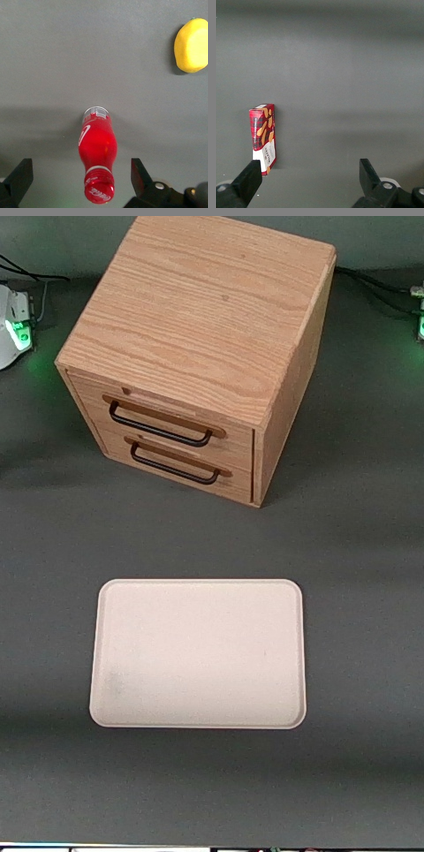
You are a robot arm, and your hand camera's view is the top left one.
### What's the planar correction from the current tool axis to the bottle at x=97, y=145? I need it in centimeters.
Move the gripper 1.8 centimeters to the right and 0.4 centimeters up.

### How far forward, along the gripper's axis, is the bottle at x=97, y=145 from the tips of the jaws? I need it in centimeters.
Roughly 3.0 centimeters.

